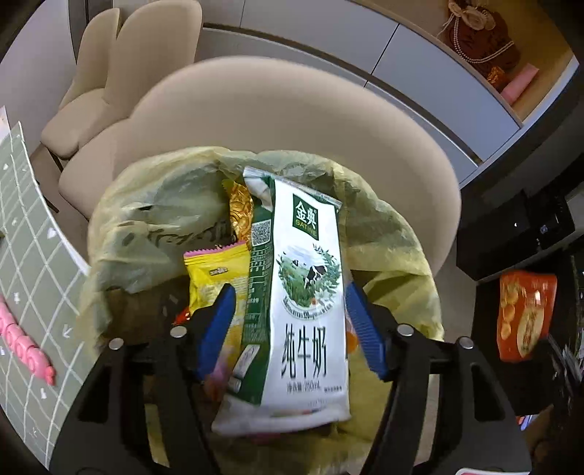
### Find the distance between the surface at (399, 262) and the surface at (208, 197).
I'd say 0.149 m.

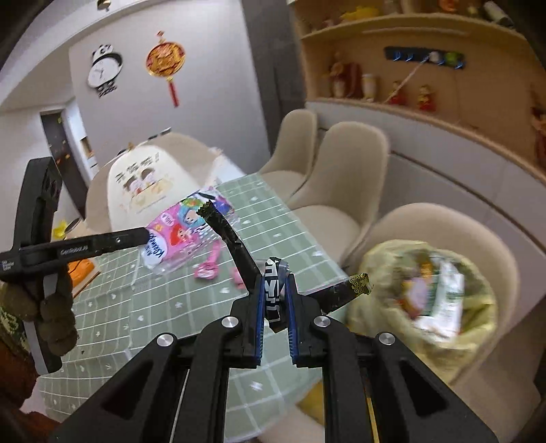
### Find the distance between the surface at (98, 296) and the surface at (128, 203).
I'd say 0.324 m.

